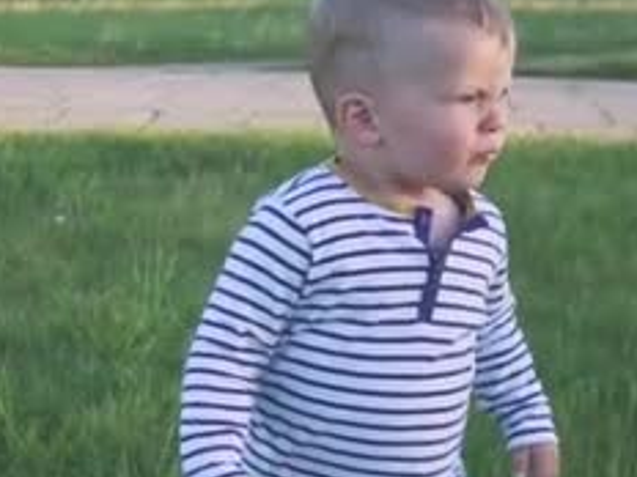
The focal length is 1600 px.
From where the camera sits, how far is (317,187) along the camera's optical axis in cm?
197

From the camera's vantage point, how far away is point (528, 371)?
2.27 m

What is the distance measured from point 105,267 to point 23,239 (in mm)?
427

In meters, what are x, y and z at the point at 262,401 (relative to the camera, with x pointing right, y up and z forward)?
(-0.07, -0.21, 2.05)

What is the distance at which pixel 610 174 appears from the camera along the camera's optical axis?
6661mm

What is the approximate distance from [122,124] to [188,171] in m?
2.43

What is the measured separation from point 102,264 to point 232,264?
2816mm

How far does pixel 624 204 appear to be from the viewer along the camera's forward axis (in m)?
5.84

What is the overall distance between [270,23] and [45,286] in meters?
15.6

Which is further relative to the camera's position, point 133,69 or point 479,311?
point 133,69

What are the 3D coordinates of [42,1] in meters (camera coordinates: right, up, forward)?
(-4.38, 3.77, 25.47)

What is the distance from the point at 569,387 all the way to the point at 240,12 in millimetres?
19956

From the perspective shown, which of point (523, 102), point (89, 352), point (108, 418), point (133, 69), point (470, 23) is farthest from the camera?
point (133, 69)

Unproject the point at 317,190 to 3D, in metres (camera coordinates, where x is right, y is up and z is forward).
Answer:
(0.00, 0.06, 1.97)

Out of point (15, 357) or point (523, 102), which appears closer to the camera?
point (15, 357)

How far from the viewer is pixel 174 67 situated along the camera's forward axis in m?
13.8

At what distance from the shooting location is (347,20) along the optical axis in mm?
1912

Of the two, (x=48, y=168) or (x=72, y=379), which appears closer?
(x=72, y=379)

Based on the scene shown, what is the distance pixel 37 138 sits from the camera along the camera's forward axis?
25.0 feet

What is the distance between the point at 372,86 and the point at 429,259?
24 cm

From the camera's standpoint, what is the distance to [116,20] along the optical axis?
19.7 meters

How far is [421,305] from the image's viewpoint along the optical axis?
1990 mm

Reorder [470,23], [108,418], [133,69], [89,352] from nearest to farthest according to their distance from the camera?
[470,23]
[108,418]
[89,352]
[133,69]
